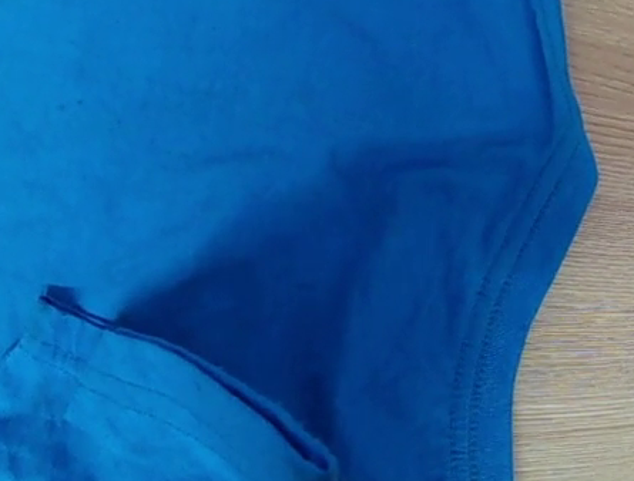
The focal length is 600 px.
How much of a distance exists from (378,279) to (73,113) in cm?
12.1

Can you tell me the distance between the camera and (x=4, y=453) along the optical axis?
182 mm

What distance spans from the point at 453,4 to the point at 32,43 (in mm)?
157

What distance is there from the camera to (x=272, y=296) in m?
0.195

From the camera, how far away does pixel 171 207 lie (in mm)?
196

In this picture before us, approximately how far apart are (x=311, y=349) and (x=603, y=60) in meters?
0.154

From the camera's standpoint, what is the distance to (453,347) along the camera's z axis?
196mm

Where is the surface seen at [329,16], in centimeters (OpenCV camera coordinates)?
(0.4, -7.9, 20.1)

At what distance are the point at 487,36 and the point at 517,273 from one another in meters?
0.085

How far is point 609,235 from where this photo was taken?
201 mm

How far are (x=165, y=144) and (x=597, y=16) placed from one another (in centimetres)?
17.1

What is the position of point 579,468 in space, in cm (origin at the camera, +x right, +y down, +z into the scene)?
(9.8, 8.5, 19.6)

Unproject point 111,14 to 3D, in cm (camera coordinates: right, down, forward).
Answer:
(-7.5, -8.3, 19.9)

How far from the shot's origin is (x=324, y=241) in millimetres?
197

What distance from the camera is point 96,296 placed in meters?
0.194

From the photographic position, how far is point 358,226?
7.77 inches

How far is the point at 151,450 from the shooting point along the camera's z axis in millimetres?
181

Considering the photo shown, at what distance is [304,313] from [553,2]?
0.148 meters
